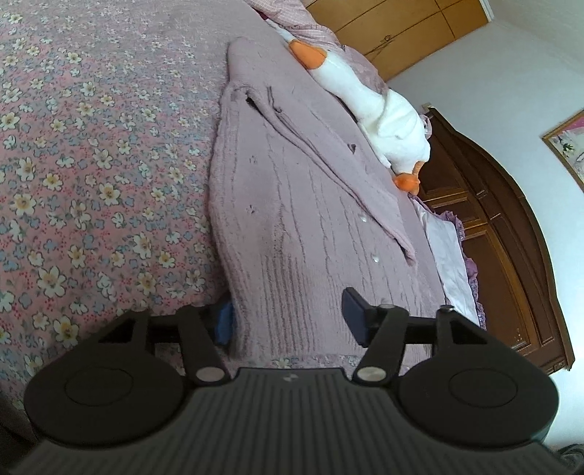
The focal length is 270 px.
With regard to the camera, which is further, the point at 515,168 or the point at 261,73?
the point at 515,168

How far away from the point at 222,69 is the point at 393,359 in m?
0.343

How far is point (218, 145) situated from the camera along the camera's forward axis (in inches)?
8.02

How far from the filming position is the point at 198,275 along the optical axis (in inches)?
5.77

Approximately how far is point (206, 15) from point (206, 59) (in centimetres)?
18.0

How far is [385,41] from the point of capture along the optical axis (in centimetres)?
232.3

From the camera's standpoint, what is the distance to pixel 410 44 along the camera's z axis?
7.587 ft

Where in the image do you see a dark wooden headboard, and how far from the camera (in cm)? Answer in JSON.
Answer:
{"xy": [511, 255], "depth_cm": 115.8}

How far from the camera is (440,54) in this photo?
2.293 meters

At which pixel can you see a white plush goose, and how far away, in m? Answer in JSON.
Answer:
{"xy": [372, 106], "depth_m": 0.954}

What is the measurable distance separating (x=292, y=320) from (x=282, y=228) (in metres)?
0.075

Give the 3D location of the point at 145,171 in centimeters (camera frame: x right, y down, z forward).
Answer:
(-8.4, -3.4, 14.1)

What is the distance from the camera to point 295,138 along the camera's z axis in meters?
0.334

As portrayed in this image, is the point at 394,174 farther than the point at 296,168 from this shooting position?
Yes

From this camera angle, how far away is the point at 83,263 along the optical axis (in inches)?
3.67

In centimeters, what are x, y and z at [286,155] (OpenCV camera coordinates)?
(-0.5, -8.1, 29.4)

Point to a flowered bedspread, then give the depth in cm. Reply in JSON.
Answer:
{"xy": [91, 164], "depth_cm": 11.1}

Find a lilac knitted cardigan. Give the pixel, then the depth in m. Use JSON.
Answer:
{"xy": [292, 219], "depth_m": 0.237}

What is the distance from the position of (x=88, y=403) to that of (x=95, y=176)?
0.112 metres

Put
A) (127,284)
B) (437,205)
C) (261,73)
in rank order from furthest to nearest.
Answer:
(437,205)
(261,73)
(127,284)

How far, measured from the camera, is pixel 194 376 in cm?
5.9
